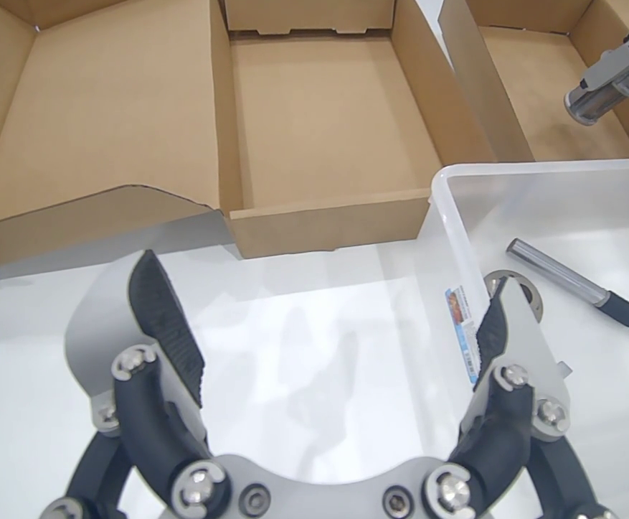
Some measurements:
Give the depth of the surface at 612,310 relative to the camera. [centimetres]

27.9 cm

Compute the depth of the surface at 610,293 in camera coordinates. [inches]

11.0 in

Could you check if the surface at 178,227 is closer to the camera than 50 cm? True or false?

true

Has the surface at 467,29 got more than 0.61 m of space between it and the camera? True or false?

false

